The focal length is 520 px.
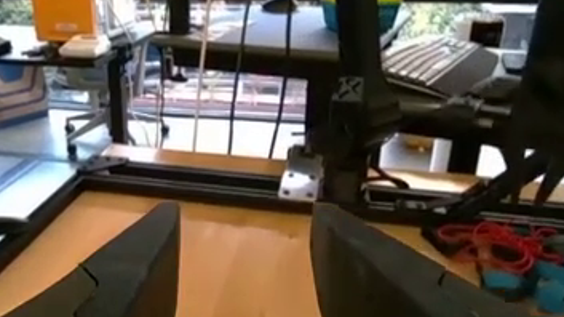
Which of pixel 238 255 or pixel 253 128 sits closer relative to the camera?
pixel 238 255

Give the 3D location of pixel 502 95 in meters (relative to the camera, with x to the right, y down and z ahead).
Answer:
(0.374, -0.110, 0.951)

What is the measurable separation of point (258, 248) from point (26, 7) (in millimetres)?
3327

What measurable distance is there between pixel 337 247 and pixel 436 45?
1.257 m

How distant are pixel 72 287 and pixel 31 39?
2.372 meters

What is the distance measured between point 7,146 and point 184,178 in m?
2.696

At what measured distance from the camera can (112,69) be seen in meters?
2.189

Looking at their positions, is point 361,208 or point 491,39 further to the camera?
point 491,39

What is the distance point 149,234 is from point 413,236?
603 mm

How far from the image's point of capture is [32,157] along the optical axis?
9.270 ft

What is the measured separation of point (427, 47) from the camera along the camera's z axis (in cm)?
123.7

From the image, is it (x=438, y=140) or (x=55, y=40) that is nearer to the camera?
(x=438, y=140)

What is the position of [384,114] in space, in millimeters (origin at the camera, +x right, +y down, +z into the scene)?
(119, -53, 640)

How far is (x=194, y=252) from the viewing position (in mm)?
592

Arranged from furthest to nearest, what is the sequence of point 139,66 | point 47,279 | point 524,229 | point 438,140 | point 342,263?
point 139,66 → point 438,140 → point 524,229 → point 47,279 → point 342,263

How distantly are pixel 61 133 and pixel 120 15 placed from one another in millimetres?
1271

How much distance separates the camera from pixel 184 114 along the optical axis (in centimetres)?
317.5

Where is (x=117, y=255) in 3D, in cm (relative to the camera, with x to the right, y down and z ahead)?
(-2.5, 1.5, 7.6)

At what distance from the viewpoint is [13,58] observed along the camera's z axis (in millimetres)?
1888

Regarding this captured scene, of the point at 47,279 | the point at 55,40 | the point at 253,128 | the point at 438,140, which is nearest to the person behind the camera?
the point at 47,279

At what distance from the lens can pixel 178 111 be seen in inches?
124.40

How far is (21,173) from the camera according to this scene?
2.650m

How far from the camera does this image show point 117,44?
82.77 inches
